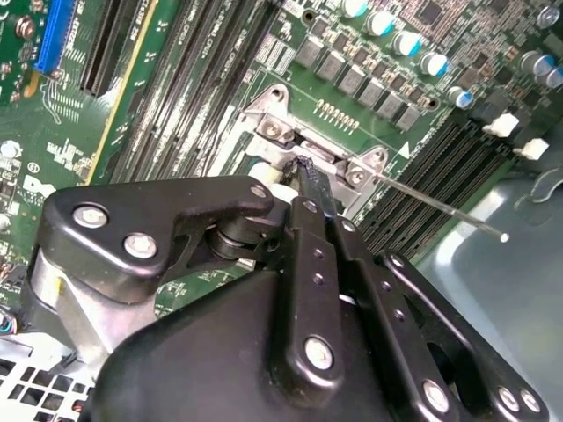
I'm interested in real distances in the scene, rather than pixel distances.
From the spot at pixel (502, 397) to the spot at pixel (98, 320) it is 9.2 cm.
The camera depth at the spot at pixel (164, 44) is 13.6 cm.
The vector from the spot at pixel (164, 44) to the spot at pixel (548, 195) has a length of 17.5 cm.
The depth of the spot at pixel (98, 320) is 6.6 cm.
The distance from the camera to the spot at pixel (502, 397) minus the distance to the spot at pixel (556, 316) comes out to -5.0 cm.
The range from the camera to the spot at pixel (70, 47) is 13.9 cm.
